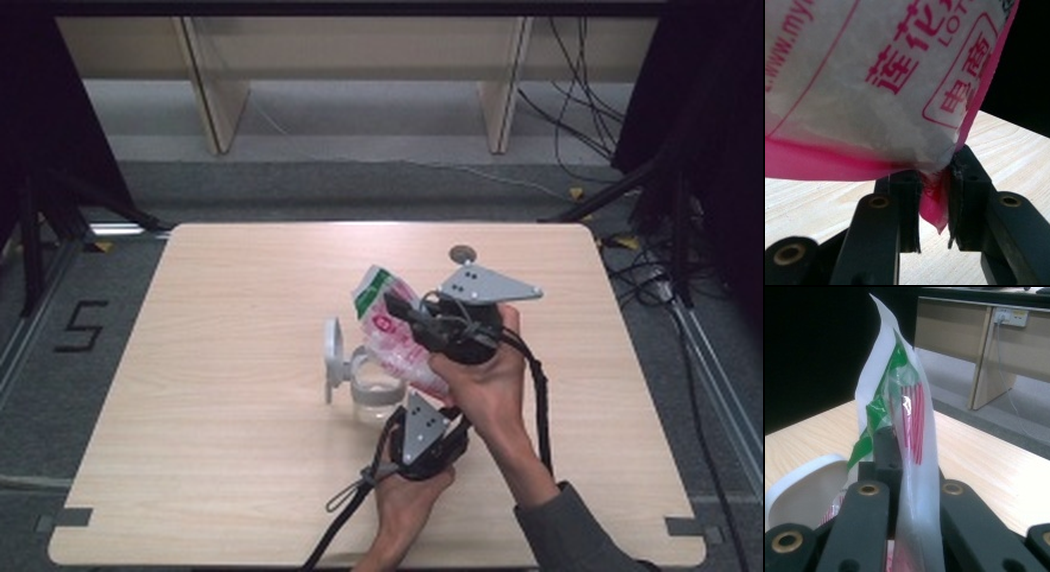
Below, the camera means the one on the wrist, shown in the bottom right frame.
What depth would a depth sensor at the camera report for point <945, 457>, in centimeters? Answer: Approximately 46 centimetres.
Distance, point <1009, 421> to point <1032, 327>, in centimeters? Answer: Looks like 60 centimetres.
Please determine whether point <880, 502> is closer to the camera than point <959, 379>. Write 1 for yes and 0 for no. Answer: 1
